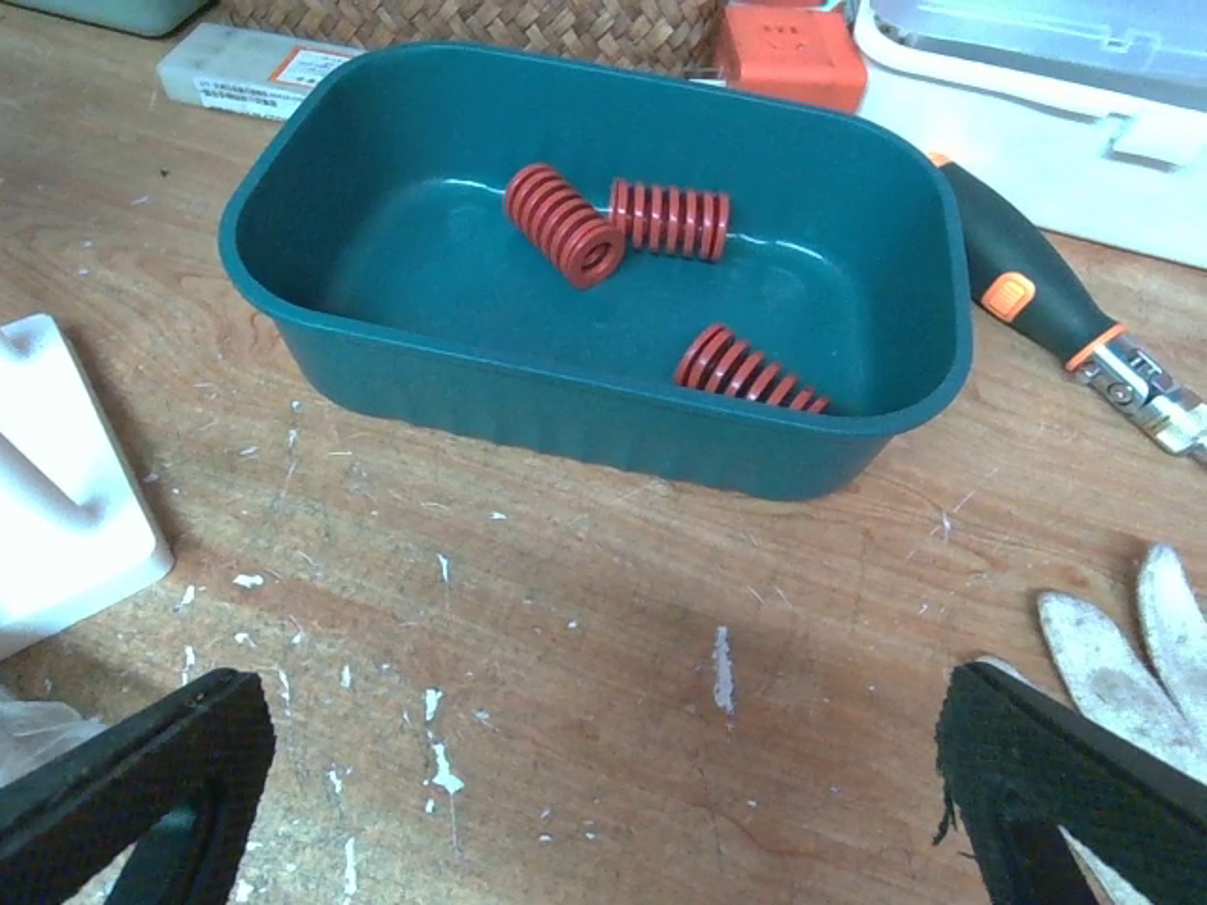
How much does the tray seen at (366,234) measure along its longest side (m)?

It measures roughly 0.242m.

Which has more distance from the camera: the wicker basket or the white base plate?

The wicker basket sits farther back.

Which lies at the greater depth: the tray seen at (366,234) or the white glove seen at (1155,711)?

My answer is the tray.

